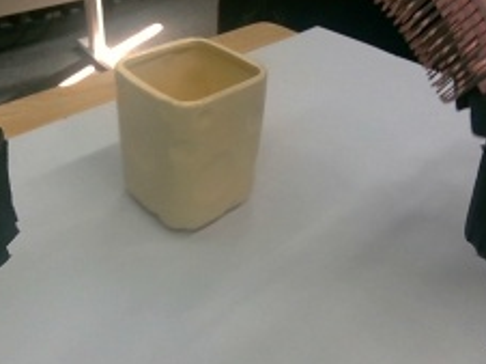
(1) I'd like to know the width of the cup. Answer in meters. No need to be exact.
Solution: 0.10 metres
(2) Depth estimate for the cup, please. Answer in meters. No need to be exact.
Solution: 0.37 metres
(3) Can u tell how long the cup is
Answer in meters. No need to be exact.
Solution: 0.14 metres
